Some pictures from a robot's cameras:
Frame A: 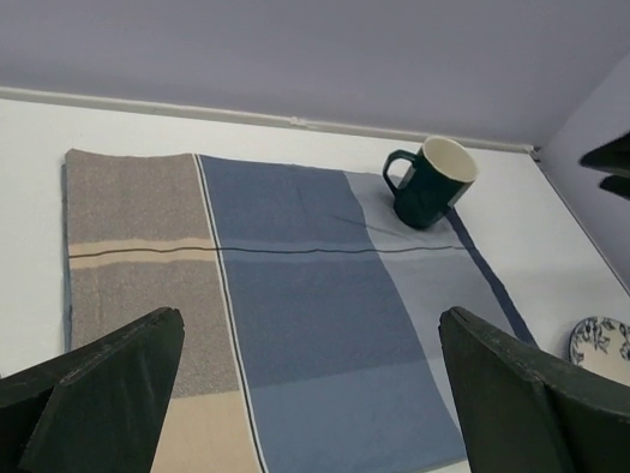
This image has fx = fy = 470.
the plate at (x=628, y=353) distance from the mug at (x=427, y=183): 38.4 centimeters
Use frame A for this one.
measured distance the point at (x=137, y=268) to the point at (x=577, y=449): 45.8 centimeters
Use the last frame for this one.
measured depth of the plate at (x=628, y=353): 64.1 centimeters
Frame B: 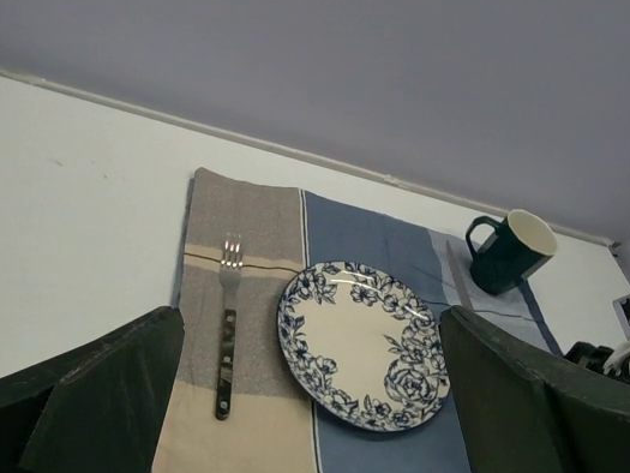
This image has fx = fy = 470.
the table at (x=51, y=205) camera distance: 50.9 centimeters
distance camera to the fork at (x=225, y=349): 45.7 centimeters
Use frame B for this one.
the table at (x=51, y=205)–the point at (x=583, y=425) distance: 55.1 centimeters
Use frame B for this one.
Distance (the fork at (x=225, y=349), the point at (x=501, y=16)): 54.2 centimeters
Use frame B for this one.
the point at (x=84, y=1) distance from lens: 58.7 centimeters
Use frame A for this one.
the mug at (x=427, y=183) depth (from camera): 60.0 centimeters
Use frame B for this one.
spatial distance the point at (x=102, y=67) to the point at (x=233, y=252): 32.7 centimeters
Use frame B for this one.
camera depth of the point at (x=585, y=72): 68.1 centimeters
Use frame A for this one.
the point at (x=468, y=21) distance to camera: 68.9 centimeters
